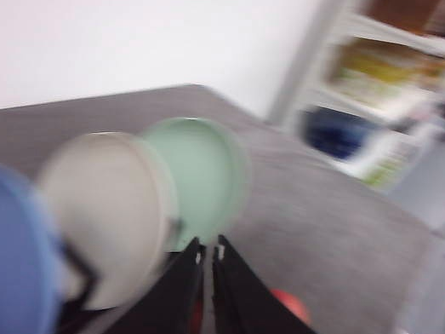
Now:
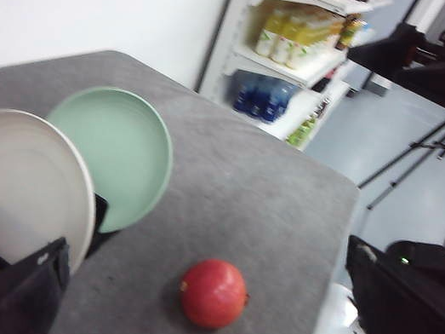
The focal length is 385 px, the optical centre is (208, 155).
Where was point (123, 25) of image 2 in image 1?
[209, 62]
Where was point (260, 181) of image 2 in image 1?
[331, 218]
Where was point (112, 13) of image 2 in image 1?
[201, 51]
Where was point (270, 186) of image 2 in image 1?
[341, 225]
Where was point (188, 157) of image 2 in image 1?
[259, 188]
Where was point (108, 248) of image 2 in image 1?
hidden
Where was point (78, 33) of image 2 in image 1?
[169, 69]
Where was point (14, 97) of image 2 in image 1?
[111, 123]
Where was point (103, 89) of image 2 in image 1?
[187, 121]
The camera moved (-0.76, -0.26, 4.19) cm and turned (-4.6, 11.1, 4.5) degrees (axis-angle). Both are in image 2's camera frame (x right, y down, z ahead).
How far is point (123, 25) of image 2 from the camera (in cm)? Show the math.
Match in image 1: (209, 62)
Lens distortion: small
With the camera's turn undone = (209, 62) rotated by (4.6, -11.1, -4.5) degrees = (124, 29)
Disparity in y = 29 − 25 = 4 px, too small to triangulate
Estimated depth ≈ 117.5 cm
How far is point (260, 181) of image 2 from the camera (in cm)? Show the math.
Match in image 1: (331, 218)
Lens distortion: small
With the camera's turn undone = (331, 218) rotated by (4.6, -11.1, -4.5) degrees = (255, 178)
Disparity in x = 255 − 260 = -5 px, too small to triangulate
Estimated depth ≈ 81.2 cm
